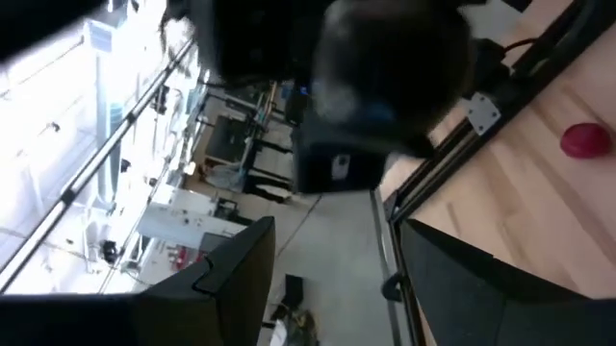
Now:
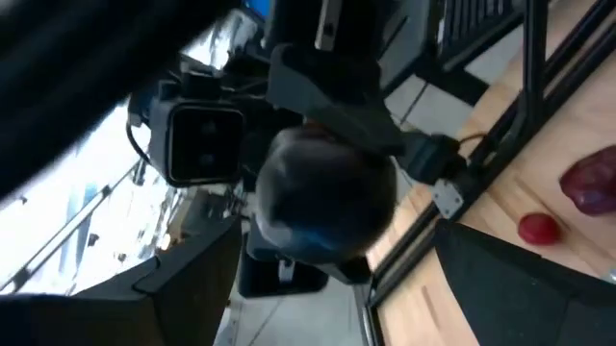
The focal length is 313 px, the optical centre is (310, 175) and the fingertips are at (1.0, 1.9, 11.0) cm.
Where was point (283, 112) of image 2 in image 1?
out of view
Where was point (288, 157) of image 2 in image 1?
[350, 18]
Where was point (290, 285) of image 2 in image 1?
[343, 183]
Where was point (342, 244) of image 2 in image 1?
[408, 118]
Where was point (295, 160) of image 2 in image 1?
[361, 18]
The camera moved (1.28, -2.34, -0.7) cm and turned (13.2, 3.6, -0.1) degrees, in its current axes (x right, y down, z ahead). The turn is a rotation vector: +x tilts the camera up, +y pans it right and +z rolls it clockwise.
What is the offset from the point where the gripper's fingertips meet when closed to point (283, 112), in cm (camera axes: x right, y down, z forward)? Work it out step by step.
In image 1: out of view, so can't triangulate
Estimated depth ≈ 18.1 cm
Right of the camera = (x − centre x) × depth / focal length = (283 − 310) × 18.1 / 313 = -1.6 cm
Down from the camera = (y − centre y) × depth / focal length = (112 − 175) × 18.1 / 313 = -3.6 cm
Offset = (right, down, depth) − fingertips = (-1.6, -3.6, 18.1) − (1.0, 1.9, 11.0) = (-2.6, -5.5, 7.1) cm
If I closed now, would that point be between the fingertips? no
